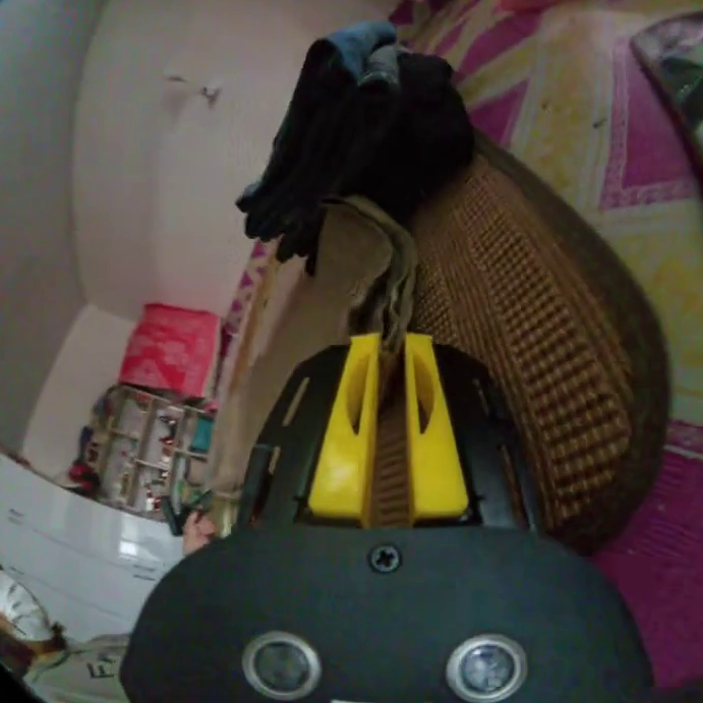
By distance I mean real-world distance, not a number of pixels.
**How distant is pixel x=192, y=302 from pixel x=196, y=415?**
1.16m.

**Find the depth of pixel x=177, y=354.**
2.64m.

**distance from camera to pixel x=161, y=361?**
2.56m.

